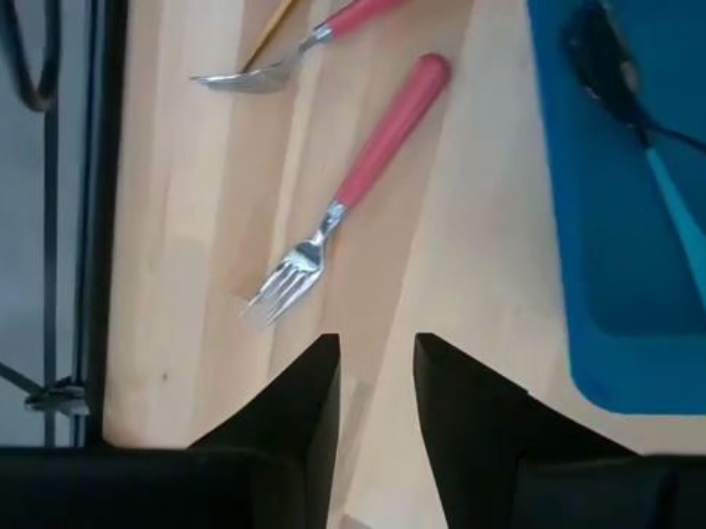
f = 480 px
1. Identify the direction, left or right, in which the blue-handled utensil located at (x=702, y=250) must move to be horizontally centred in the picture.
left
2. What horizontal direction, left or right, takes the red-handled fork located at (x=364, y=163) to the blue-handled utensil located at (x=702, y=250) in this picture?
right
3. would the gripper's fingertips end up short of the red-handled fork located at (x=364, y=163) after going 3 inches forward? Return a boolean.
true
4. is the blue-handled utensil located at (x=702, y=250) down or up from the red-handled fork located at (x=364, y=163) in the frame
down
